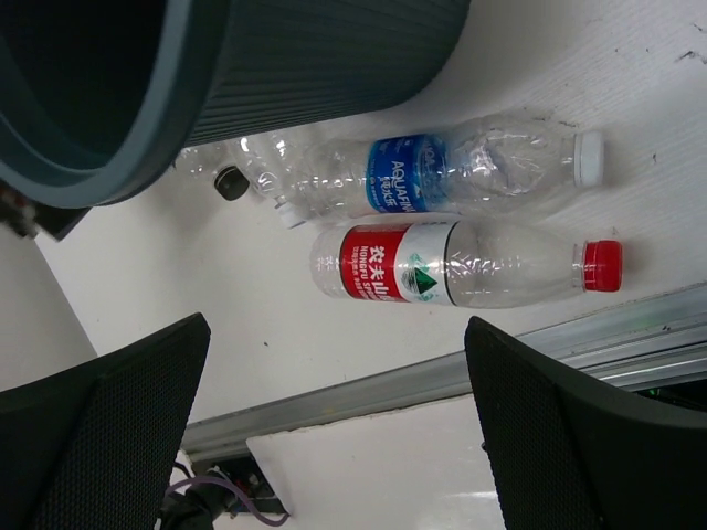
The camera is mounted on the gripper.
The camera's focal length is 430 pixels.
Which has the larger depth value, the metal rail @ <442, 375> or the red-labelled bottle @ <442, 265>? Looks like the metal rail.
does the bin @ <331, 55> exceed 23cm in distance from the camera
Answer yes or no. no
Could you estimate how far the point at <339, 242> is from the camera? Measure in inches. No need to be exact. Maybe 14in.
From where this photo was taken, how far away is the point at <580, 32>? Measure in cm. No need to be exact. About 26cm from the camera.
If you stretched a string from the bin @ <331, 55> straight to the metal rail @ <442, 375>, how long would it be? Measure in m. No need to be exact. Close to 0.30m.
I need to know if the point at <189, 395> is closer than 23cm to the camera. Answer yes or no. yes
